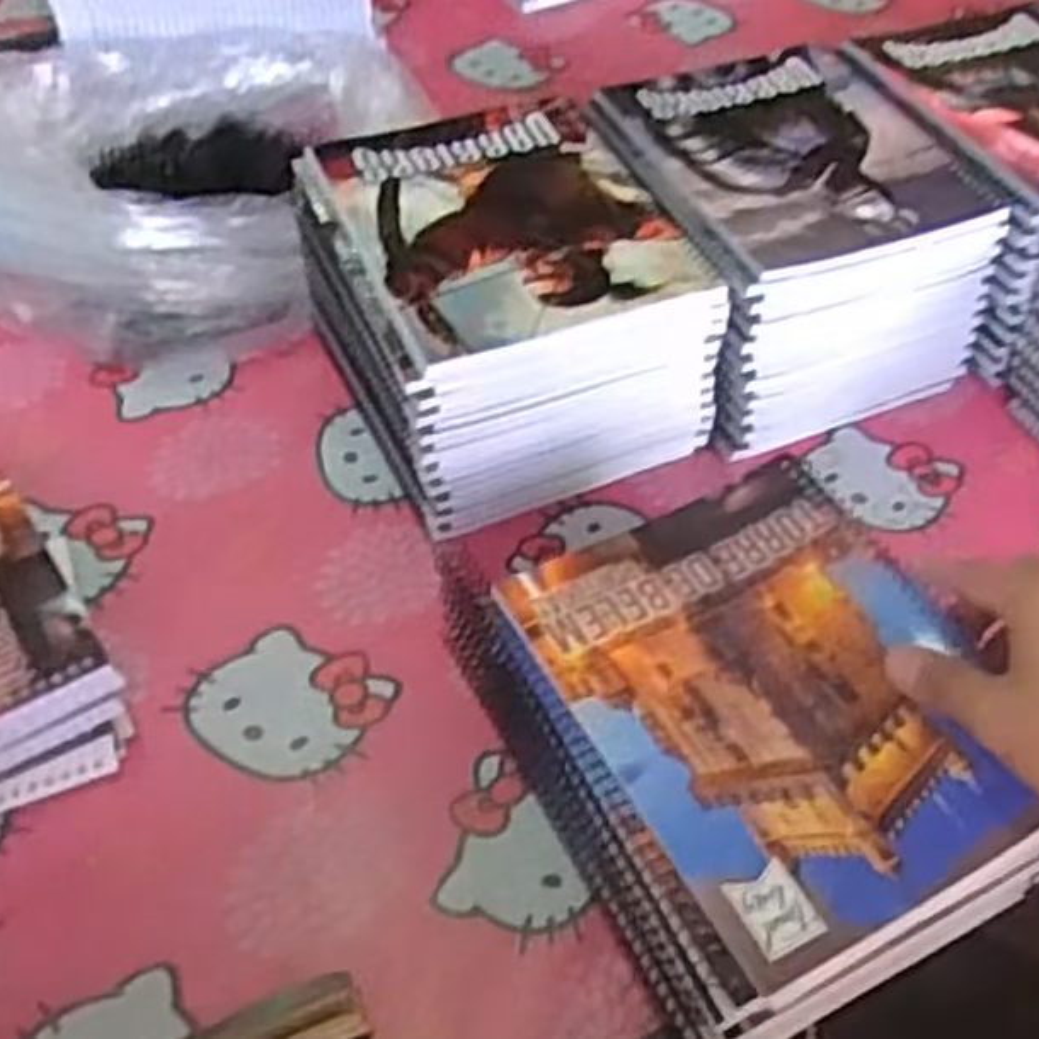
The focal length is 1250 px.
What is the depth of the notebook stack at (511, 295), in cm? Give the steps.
Endpoints: (455, 118), (581, 493)
Physical span ≈ 20.8 cm
Span in the image = √((581 − 455)² + (493 − 118)²) = 396 px
Depth = focal length × physical span / span in the image = 1250 × 20.8 / 396 = 65.7 cm
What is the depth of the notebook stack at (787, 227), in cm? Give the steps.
Endpoints: (754, 58), (887, 411)
Physical span ≈ 21.6 cm
Span in the image = √((887 − 754)² + (411 − 58)²) = 377 px
Depth = focal length × physical span / span in the image = 1250 × 21.6 / 377 = 71.6 cm
